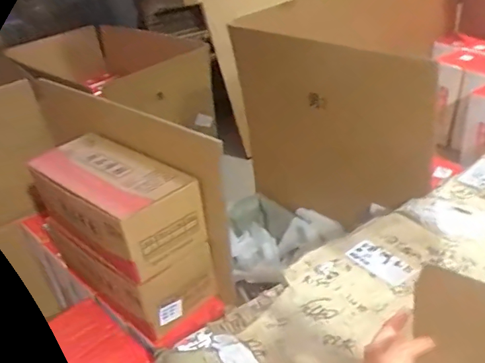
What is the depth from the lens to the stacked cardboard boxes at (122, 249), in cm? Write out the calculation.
Edge pixels: (59, 145), (190, 312)
True span across the view ~ 34.7 cm
Apparent span = sqrt((190 - 59)**2 + (312 - 145)**2) = 212 px
Focal length ~ 480 px
Depth = focal length * true span / apparent span = 480 * 34.7 / 212 = 78.6 cm
